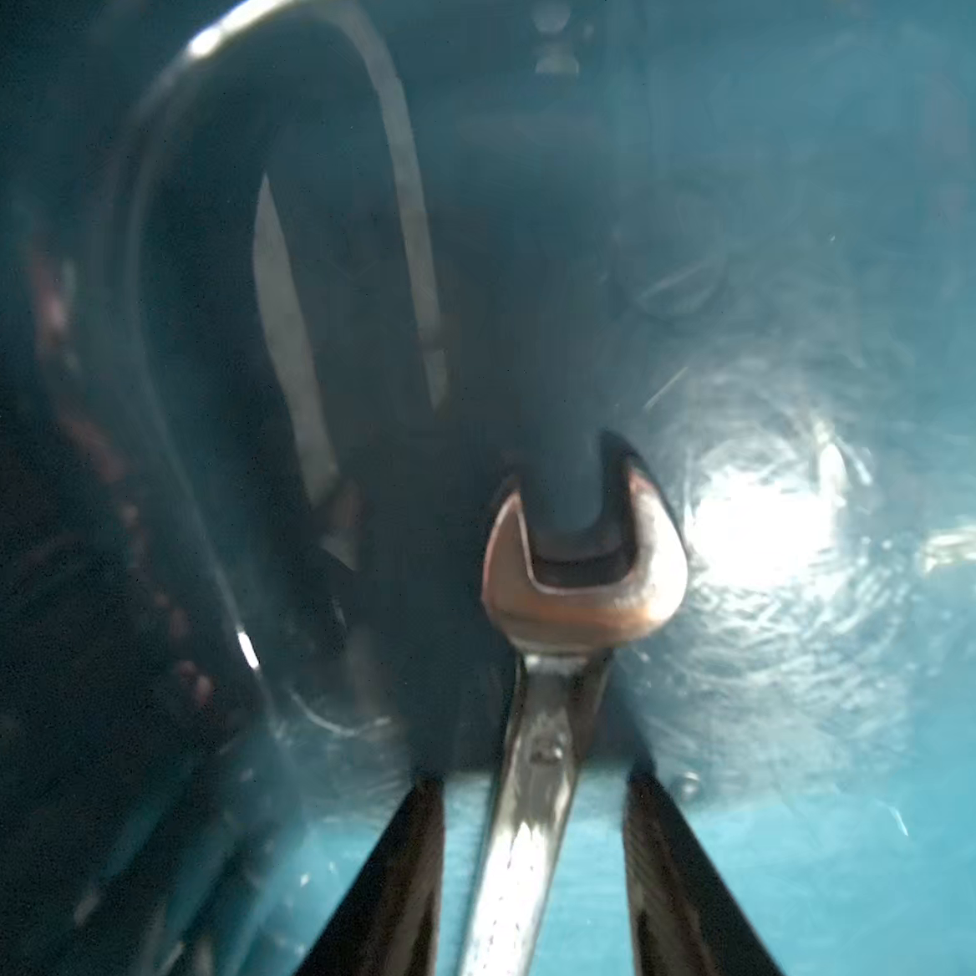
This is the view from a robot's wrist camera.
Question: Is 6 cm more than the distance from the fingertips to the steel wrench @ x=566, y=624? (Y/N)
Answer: Y.

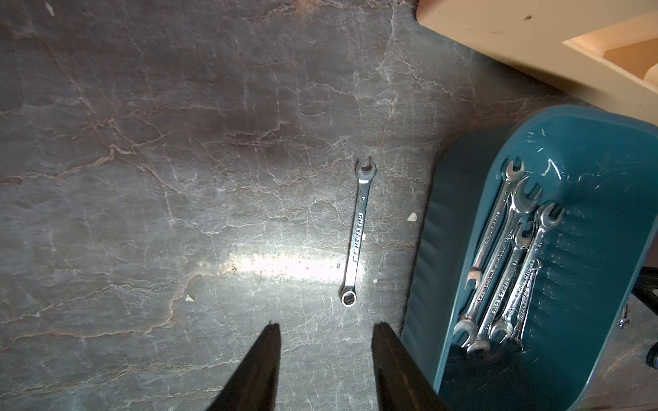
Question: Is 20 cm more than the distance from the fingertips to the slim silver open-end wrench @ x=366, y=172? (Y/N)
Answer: Y.

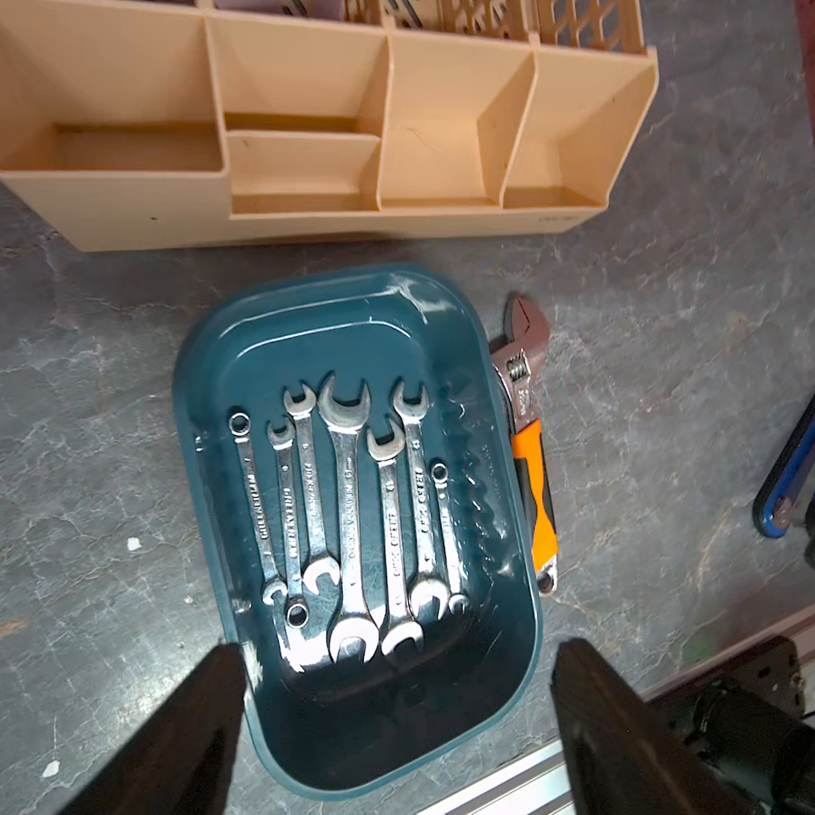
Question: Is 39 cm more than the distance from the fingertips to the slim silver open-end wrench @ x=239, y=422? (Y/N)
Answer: Y.

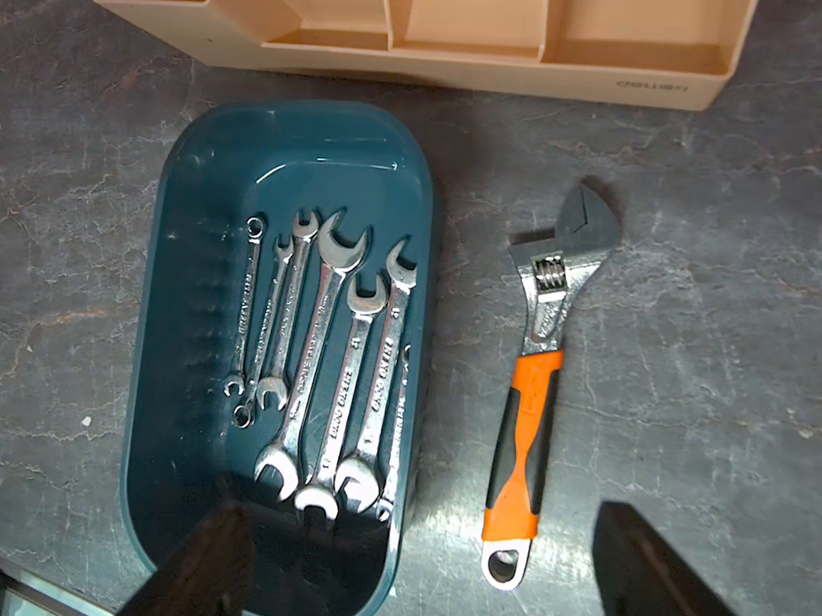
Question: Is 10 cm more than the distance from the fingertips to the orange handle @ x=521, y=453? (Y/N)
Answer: N.

